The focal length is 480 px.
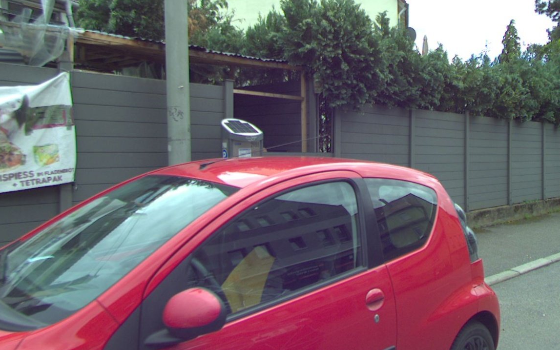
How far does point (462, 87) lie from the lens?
860 cm

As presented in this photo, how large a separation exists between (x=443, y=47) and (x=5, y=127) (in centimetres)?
810

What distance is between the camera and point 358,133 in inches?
280

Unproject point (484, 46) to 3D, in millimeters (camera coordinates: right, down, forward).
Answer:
(4804, -2900, 11028)

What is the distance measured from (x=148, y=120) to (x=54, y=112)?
929 mm

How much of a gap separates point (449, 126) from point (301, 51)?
12.1 ft

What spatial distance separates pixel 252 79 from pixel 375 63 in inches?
78.0

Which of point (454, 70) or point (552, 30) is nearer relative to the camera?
point (454, 70)

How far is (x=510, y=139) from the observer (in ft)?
33.4

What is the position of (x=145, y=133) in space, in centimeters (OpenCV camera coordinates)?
(-139, -42, 509)

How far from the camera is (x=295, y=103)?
6.86 m

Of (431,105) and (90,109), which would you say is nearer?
(90,109)

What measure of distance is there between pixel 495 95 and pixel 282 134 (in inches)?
218

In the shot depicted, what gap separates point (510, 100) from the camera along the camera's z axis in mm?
9542

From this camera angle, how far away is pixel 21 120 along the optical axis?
427cm

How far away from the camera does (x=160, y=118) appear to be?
5190mm

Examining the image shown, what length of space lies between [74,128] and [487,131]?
789 cm

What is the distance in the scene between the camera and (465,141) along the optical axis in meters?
9.03

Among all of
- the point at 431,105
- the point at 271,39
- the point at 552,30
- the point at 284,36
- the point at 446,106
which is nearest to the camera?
the point at 284,36

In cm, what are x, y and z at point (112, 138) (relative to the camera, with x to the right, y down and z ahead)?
(-166, -35, 489)

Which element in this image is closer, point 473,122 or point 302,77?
point 302,77

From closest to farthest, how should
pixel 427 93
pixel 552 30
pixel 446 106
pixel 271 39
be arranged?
1. pixel 271 39
2. pixel 427 93
3. pixel 446 106
4. pixel 552 30

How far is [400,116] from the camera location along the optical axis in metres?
7.73
